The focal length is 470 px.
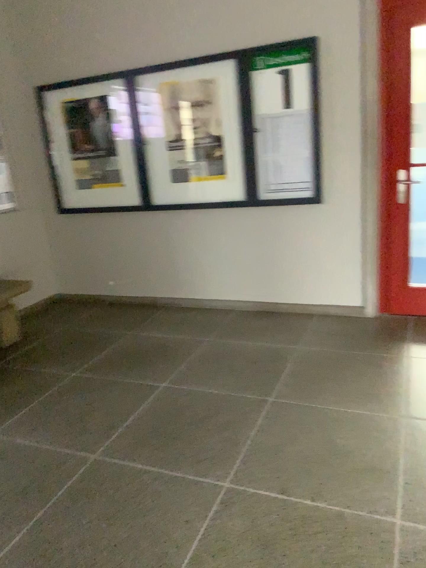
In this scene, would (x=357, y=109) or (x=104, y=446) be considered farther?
(x=357, y=109)

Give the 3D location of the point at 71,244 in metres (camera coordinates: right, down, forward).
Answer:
(-1.36, -0.32, 4.53)

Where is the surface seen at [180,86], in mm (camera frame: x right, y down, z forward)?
(-254, -1507, 3719)

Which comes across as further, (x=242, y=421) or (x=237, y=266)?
(x=237, y=266)

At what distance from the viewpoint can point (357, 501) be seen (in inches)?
71.9

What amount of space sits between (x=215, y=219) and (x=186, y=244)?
13.7 inches

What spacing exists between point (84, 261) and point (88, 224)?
0.37 m

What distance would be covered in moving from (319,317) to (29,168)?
2.91m

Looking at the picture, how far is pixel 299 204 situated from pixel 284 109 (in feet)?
2.31

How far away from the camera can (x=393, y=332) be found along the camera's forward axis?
10.8 feet

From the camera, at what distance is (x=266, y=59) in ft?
11.1

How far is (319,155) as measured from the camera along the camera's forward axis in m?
3.43

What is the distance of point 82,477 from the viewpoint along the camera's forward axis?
2.12 metres

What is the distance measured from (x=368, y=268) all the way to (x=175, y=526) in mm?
2423

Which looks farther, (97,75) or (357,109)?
(97,75)

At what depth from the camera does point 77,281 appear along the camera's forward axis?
15.1 ft

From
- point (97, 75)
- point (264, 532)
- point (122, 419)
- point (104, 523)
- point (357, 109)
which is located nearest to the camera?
point (264, 532)

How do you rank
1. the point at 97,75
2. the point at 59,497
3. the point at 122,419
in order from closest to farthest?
the point at 59,497 < the point at 122,419 < the point at 97,75

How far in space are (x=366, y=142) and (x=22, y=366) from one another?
9.43 ft

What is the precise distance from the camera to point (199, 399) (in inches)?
105

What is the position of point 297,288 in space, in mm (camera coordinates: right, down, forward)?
(687, 86, 3801)

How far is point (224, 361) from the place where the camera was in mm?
3104

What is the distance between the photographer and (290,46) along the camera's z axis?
3307mm
